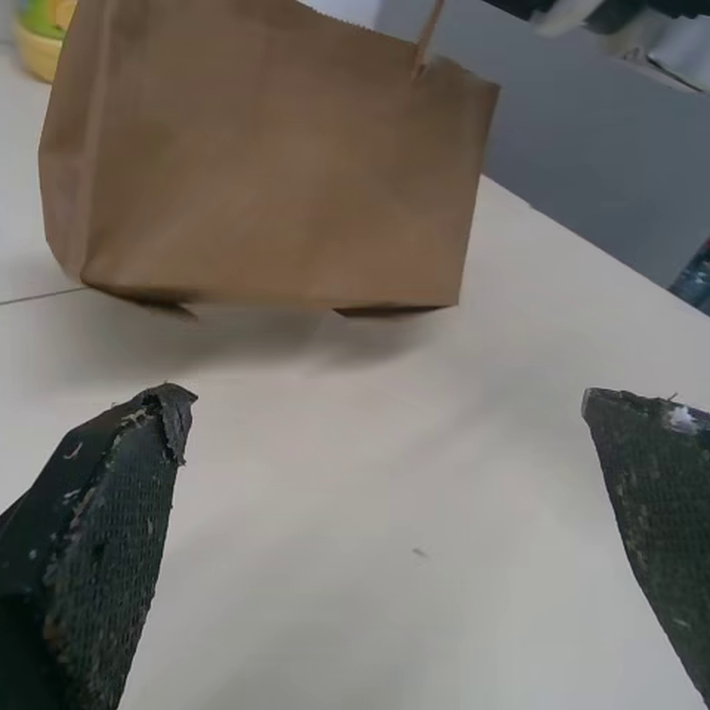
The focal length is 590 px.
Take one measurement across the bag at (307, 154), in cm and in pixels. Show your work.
Real size ≈ 21.5 cm
Endpoints: (40, 154), (482, 154)
Size in pixels = 482 - 40 = 442 px
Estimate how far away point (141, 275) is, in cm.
24.2
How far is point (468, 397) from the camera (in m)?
0.349
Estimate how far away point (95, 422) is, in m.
0.082
